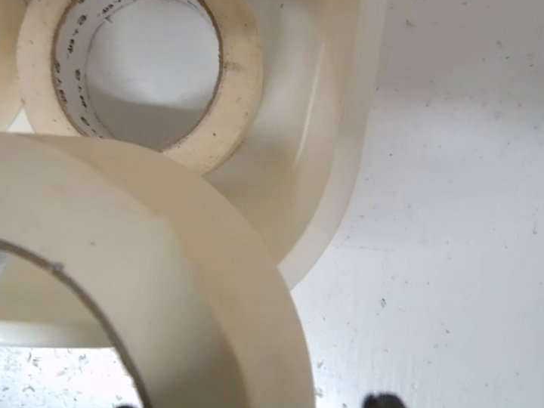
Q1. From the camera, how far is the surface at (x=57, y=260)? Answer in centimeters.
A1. 8.9 centimeters

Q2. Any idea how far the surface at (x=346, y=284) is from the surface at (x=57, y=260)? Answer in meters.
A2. 0.208 meters

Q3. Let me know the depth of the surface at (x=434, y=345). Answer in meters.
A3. 0.284 meters

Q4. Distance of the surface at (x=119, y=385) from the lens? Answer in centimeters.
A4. 28.1 centimeters

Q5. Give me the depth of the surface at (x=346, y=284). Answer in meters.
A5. 0.280 meters

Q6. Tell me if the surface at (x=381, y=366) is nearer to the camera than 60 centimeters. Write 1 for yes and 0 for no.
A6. 1

